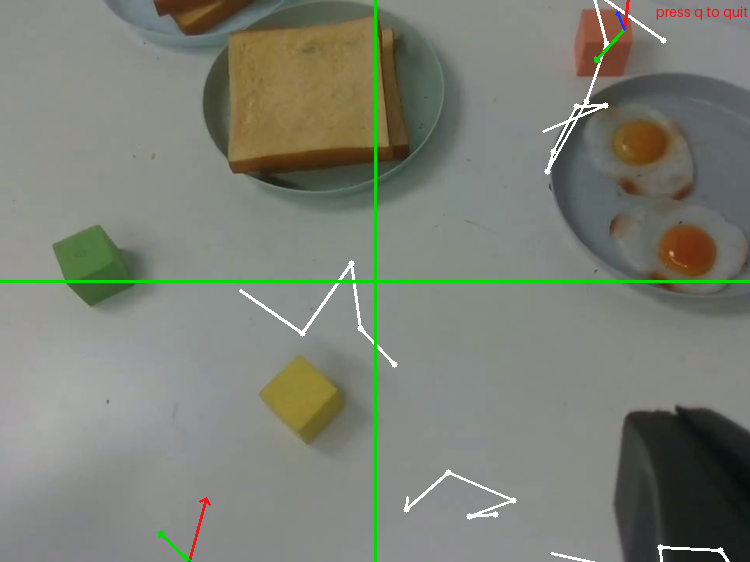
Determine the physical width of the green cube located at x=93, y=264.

approximately 4.2 centimetres

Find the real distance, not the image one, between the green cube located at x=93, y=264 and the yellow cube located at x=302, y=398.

approximately 17.5 centimetres

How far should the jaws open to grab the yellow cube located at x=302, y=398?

approximately 4.5 centimetres

